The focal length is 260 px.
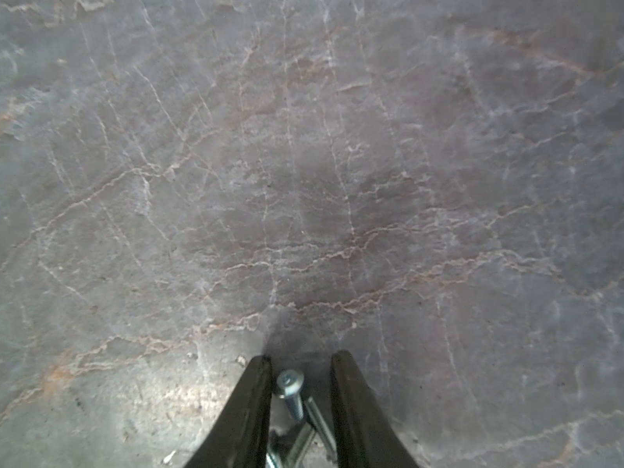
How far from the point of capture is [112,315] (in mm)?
103

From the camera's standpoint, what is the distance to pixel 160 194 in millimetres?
101

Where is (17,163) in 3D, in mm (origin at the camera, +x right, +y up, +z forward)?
(-122, 27, 102)

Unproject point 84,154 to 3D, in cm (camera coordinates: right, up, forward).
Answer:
(-9.2, 3.0, 10.1)

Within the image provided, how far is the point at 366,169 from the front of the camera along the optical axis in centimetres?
9.8

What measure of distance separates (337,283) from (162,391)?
0.080 meters

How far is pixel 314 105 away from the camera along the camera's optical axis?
0.321 ft

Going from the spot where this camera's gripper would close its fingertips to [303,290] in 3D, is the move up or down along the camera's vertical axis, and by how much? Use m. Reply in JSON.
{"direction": "up", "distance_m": 0.028}

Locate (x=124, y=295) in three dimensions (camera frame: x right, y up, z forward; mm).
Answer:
(-76, -23, 102)

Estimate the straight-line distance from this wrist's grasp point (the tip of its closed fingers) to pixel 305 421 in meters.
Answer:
0.019

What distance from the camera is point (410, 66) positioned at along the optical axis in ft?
0.316

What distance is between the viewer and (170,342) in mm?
102

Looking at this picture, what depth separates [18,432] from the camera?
0.106 m

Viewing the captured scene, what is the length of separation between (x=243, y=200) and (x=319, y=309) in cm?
4.8

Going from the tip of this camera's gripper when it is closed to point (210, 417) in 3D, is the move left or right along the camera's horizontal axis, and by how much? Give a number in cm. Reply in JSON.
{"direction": "left", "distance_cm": 3.6}

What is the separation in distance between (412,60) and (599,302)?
4.10 inches

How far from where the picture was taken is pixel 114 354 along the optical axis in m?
0.103

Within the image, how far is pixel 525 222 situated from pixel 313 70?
0.305 feet

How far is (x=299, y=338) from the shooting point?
0.101 metres

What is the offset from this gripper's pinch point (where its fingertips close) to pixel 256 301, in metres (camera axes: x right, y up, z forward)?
(-0.018, 0.024, 0.004)

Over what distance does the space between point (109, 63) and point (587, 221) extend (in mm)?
188

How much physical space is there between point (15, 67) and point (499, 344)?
216 millimetres
